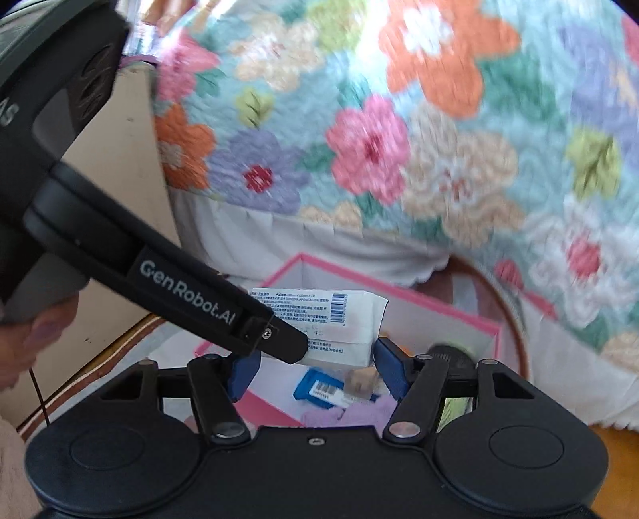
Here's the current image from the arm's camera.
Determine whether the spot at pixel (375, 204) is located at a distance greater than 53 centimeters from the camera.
nope
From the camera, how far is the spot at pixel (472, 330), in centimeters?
about 32.2 centimeters
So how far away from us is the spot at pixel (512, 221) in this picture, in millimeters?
about 253 millimeters
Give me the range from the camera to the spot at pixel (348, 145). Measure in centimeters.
about 40.4 centimeters
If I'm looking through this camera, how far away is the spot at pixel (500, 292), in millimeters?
about 320 millimeters
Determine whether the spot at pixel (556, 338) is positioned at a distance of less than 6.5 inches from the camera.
nope
